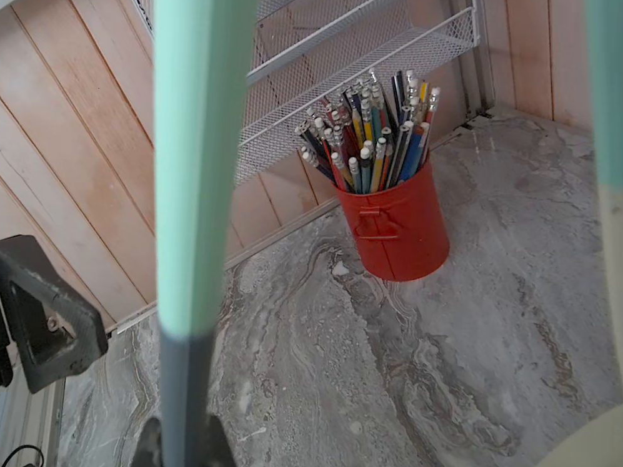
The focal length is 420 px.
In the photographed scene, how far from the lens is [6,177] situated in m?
0.463

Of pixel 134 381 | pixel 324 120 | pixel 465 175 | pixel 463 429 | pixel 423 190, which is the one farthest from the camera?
pixel 465 175

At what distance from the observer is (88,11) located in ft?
1.394

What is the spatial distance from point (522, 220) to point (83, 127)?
50.8 cm

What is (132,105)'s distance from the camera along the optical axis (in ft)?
1.619

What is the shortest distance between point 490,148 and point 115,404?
1.814ft

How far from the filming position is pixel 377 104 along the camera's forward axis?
0.406 m

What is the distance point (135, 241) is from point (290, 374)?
0.292 m

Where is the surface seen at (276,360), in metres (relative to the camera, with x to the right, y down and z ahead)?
(-0.042, 0.127, 0.470)

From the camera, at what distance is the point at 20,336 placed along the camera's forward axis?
0.154 m

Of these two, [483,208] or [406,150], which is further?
[483,208]

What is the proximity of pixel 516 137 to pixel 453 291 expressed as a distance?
0.773 ft

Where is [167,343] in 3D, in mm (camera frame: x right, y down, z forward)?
(-22, 15, 61)

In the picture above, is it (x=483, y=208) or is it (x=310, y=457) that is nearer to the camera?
(x=310, y=457)

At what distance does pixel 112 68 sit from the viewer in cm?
46.4

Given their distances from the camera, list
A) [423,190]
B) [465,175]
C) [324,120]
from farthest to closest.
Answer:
[465,175] > [423,190] > [324,120]

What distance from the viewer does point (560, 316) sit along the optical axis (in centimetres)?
43.0

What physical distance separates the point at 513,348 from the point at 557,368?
2.9 cm

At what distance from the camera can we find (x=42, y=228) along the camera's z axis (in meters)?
0.512

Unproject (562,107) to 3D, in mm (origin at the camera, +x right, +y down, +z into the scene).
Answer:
(287, -146, 610)

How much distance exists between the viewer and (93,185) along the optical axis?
51.7 centimetres

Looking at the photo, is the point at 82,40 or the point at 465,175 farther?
the point at 465,175

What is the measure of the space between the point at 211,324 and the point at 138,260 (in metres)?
0.588
